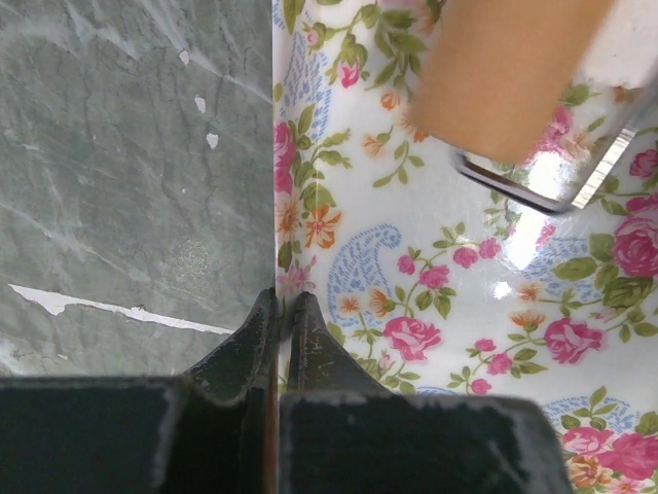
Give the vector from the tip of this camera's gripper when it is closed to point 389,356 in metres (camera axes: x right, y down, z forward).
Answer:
(0.033, 0.021, 0.010)

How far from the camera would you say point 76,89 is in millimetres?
130

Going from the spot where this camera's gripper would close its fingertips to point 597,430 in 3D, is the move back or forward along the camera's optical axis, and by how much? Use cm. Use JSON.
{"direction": "forward", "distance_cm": 1.9}

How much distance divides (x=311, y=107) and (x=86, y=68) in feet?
0.222

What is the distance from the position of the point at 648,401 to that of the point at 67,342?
21.8 centimetres

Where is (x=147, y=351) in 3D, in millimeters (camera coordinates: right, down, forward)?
(-71, 41, 169)

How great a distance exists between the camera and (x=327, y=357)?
89 mm

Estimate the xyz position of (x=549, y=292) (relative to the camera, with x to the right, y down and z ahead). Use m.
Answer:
(0.072, 0.015, 0.146)

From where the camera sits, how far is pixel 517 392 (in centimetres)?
16.2

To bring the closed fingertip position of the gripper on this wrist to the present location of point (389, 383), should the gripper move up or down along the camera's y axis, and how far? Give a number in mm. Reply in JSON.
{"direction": "down", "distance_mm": 31}

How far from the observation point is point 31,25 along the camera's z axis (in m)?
0.123

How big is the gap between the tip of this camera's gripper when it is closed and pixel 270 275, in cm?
1.3

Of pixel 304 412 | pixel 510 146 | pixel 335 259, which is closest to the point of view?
pixel 304 412

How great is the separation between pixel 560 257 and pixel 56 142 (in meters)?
0.163

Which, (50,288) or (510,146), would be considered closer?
(510,146)

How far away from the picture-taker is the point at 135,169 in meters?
0.139

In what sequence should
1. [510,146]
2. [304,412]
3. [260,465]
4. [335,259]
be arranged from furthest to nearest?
1. [335,259]
2. [510,146]
3. [260,465]
4. [304,412]

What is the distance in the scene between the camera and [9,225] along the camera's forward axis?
14.9 centimetres

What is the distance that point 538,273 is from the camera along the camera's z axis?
14.4cm

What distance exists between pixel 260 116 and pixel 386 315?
3.01 inches

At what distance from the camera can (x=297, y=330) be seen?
4.12 inches

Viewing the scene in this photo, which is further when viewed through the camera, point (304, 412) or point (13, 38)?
point (13, 38)

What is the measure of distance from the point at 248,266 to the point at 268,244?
0.037 ft

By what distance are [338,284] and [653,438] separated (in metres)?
0.133

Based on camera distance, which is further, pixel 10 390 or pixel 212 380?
pixel 212 380

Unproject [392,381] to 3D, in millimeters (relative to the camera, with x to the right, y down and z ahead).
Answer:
(23, 49, 163)

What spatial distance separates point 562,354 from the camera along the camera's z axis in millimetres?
155
